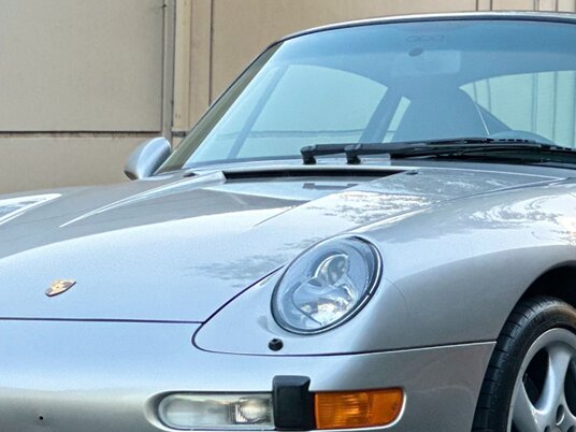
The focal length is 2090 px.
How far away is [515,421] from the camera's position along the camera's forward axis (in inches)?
196

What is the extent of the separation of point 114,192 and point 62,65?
12.5 m

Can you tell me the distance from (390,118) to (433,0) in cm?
1587

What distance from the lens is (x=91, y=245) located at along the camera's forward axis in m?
5.07

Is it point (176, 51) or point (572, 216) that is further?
point (176, 51)

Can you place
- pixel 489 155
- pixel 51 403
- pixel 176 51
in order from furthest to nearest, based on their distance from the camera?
pixel 176 51 → pixel 489 155 → pixel 51 403

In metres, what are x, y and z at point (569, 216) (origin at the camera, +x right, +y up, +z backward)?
(0.71, 0.00, -5.23)

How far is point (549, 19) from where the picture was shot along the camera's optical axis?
6125mm

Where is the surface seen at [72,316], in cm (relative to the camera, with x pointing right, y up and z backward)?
(-49, -23, -477)

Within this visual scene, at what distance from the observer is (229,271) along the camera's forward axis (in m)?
4.79

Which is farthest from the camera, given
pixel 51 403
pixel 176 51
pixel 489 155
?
pixel 176 51

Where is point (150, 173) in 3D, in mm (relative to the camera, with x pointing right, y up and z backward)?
(-409, 126, -6289)

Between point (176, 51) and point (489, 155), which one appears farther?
point (176, 51)

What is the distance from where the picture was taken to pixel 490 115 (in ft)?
19.2

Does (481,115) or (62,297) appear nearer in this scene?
(62,297)

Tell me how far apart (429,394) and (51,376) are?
84 centimetres

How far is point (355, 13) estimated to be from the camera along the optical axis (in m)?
20.8

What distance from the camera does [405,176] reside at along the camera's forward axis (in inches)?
213

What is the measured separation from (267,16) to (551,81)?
14.1 m

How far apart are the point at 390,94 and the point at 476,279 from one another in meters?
1.27

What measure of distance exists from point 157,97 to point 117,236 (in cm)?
1372

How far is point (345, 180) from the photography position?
5.44 metres

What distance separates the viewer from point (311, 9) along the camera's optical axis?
2035cm
